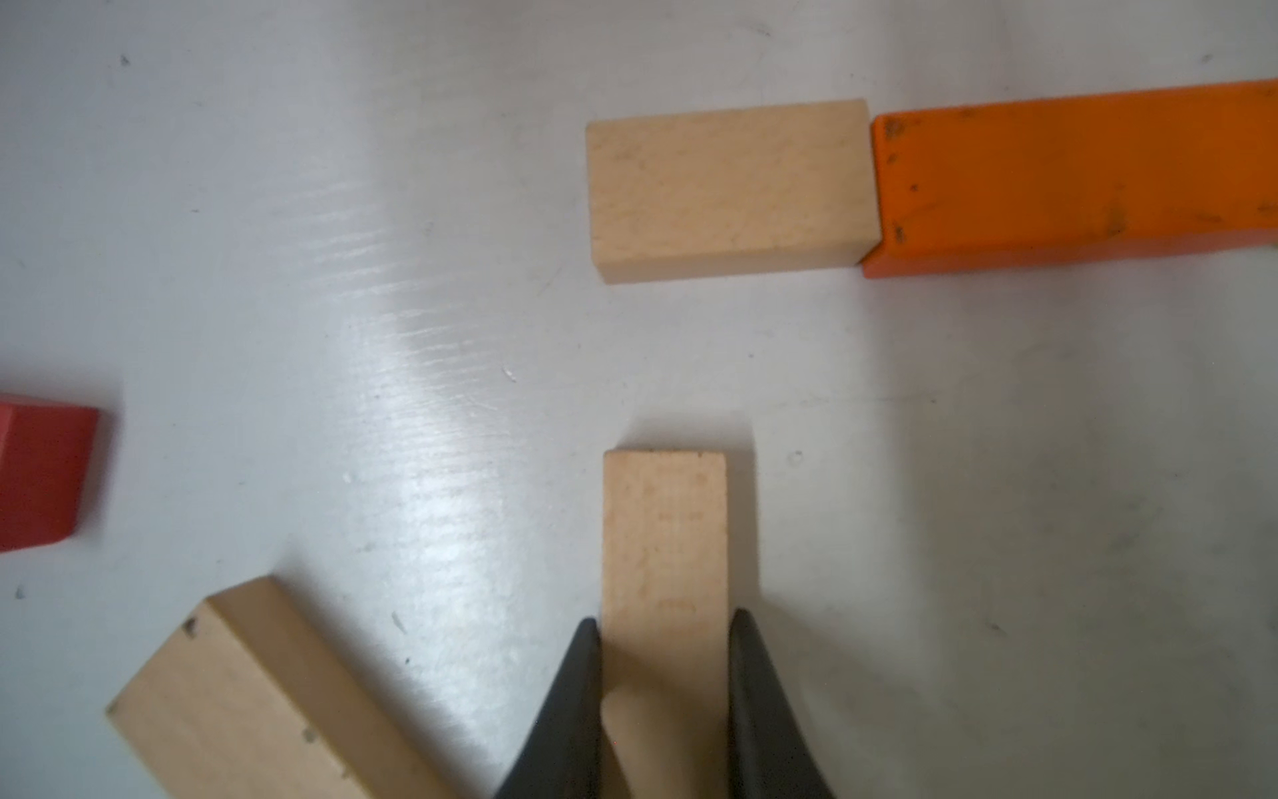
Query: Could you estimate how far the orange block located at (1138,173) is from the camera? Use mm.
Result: Maybe 91 millimetres.
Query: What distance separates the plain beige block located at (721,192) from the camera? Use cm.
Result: 9.3 centimetres or so.
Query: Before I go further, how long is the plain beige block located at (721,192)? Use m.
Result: Approximately 0.059 metres.
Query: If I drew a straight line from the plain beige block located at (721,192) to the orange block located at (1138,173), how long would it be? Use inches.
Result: Looks like 3.3 inches.
